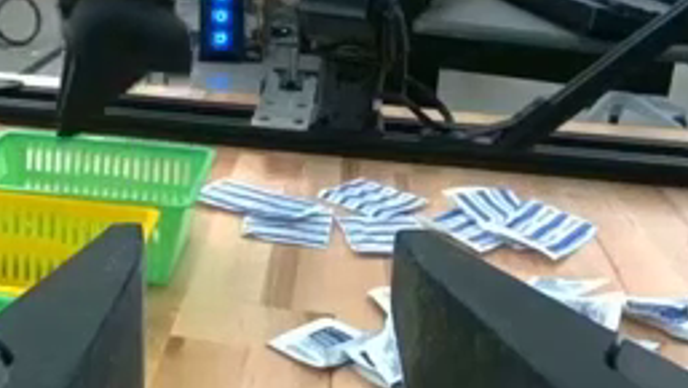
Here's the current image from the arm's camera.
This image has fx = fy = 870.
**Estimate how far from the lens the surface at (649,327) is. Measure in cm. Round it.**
52 cm

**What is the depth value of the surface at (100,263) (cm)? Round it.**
9 cm

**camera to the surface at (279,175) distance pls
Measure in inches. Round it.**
28 in

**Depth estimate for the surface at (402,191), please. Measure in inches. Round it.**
27 in

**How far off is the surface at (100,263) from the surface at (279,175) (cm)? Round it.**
61 cm

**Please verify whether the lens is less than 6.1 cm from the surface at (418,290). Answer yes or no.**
no

